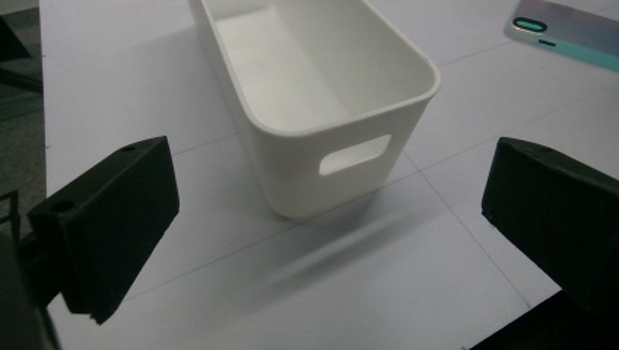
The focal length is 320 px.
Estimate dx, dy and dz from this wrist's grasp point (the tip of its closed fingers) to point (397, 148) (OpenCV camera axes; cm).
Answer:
(4.5, -1.1, 7.0)

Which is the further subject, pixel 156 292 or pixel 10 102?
pixel 10 102

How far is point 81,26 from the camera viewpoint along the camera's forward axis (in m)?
0.332

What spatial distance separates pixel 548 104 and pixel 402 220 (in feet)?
0.618

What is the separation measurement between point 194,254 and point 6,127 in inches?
54.11

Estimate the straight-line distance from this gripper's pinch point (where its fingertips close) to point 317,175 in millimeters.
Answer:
58

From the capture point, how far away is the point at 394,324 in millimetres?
180

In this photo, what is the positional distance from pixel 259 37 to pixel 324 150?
0.746 ft

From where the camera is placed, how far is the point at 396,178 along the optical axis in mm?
234

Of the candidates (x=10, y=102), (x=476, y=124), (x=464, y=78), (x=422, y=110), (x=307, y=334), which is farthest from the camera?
(x=10, y=102)

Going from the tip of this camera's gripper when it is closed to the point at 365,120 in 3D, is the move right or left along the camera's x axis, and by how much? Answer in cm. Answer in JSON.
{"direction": "right", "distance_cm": 2.0}

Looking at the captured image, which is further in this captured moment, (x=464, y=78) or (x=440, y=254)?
(x=464, y=78)

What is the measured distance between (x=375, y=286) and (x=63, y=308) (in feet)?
0.598

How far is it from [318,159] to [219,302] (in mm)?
105

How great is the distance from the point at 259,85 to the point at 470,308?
0.234 metres

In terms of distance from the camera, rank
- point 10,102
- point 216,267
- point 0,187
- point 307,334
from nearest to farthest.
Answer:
point 307,334, point 216,267, point 0,187, point 10,102

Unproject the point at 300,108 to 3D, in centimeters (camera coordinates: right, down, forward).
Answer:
(-0.8, -5.7, 26.9)

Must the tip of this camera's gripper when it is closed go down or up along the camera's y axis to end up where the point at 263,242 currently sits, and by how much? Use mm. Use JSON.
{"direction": "down", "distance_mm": 48}

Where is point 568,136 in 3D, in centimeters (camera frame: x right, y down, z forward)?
(21.4, -3.2, 26.0)

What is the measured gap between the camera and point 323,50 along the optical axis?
10.64 inches

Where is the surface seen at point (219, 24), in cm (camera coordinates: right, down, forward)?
(-9.6, -16.1, 33.6)

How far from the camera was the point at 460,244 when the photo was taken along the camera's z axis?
20.7 centimetres

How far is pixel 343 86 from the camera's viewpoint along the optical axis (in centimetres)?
25.7

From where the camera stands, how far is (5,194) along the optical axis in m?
0.967

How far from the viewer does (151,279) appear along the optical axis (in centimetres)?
19.1

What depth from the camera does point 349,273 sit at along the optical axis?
0.640 ft

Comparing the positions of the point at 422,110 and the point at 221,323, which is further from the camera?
the point at 221,323
